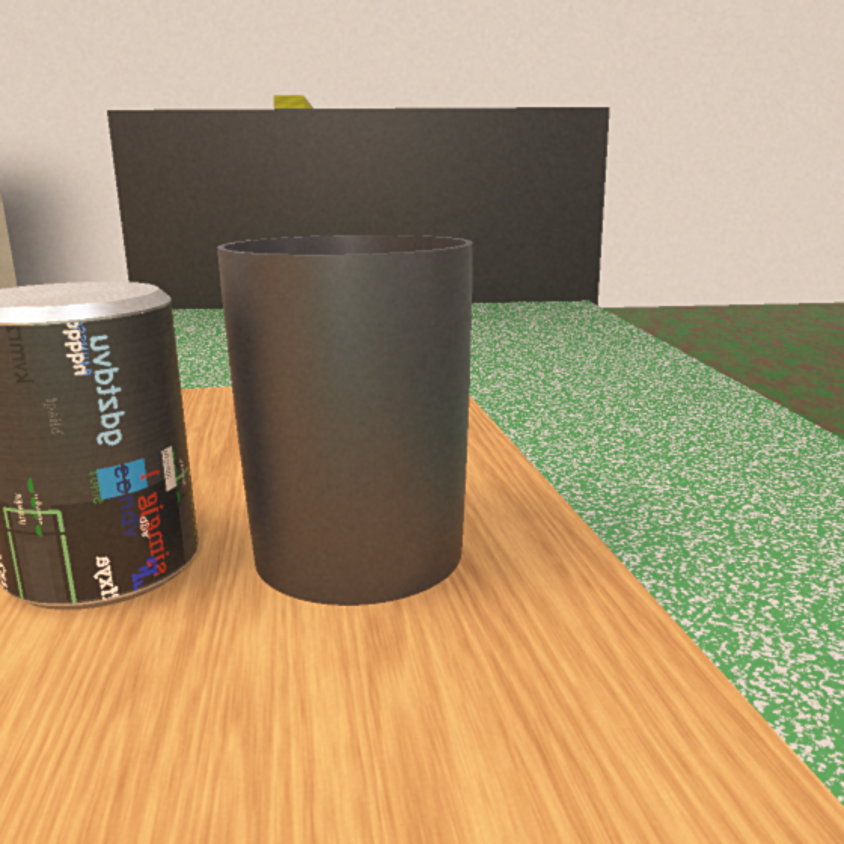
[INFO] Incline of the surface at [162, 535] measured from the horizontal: 90°
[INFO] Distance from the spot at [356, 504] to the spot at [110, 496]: 0.086 m
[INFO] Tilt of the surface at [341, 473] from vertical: 2°
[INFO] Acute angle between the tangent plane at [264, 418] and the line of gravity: 2°
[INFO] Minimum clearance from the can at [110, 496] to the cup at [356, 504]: 0.020 m
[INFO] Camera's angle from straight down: 72°
